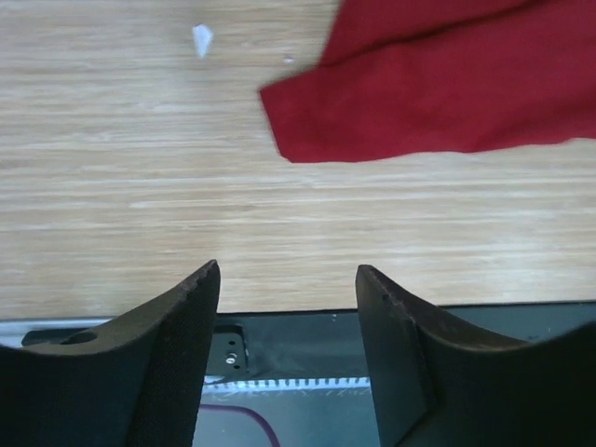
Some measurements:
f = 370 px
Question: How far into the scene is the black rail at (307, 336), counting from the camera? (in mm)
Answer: 348 mm.

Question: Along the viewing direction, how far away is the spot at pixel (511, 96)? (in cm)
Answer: 21.0 cm.

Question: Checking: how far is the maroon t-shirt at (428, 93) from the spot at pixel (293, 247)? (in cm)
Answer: 14.3 cm.

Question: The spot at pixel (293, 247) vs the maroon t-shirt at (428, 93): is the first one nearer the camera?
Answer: No.

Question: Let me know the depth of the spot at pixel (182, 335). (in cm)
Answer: 10.4 cm.

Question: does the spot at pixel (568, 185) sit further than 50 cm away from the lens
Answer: No.

